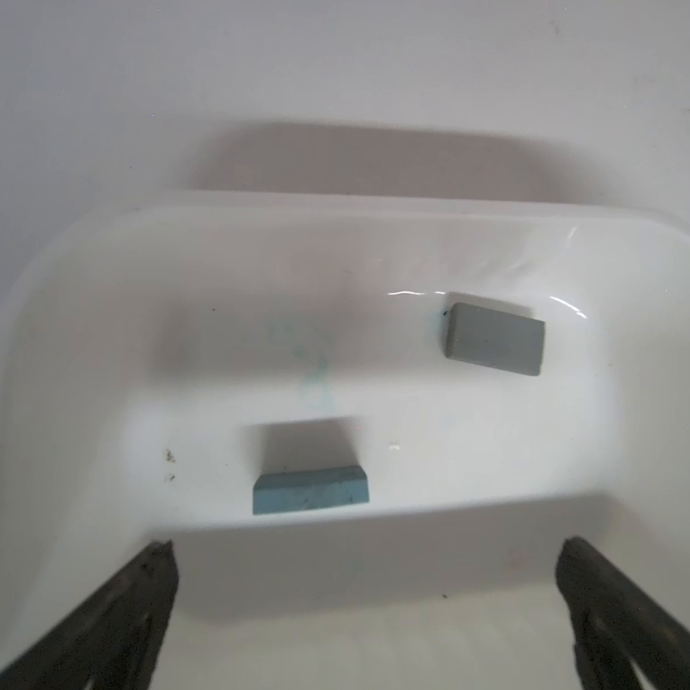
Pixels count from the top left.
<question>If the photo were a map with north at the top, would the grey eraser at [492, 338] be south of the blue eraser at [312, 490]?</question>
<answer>no</answer>
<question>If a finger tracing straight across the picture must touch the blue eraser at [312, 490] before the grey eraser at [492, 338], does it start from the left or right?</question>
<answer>left</answer>
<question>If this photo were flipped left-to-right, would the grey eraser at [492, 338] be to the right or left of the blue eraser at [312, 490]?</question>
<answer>left</answer>
